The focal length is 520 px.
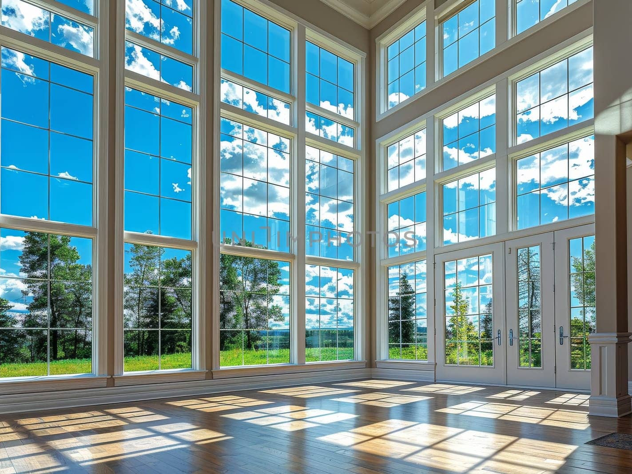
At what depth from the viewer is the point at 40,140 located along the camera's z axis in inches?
266

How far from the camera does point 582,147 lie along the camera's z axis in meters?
7.29

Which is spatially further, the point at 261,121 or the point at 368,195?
the point at 368,195

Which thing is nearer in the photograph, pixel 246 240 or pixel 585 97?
pixel 585 97

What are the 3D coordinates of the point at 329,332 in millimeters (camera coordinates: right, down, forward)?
(261, 1804, 9838)

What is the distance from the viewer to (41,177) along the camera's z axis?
671 cm

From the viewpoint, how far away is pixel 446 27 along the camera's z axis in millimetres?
9571

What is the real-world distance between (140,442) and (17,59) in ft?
17.0

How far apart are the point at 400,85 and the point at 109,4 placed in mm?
5604

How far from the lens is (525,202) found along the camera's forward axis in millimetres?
7974

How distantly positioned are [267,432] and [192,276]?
3753 mm

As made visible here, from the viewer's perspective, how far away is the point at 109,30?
7.32 m

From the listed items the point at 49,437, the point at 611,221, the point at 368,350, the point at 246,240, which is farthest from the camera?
the point at 368,350

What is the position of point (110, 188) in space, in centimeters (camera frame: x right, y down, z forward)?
(-285, -68, 717)

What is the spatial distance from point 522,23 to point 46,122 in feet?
23.8

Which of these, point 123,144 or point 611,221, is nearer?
point 611,221

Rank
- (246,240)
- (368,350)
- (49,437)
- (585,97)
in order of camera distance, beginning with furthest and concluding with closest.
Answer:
(368,350) > (246,240) > (585,97) > (49,437)

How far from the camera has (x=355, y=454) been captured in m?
3.87

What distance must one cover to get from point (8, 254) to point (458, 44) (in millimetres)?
7869

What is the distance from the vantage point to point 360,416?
18.2 ft

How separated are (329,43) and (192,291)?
572cm

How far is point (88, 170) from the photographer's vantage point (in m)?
7.09

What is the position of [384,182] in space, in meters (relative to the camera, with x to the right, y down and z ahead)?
(1.40, -1.11, 10.60)
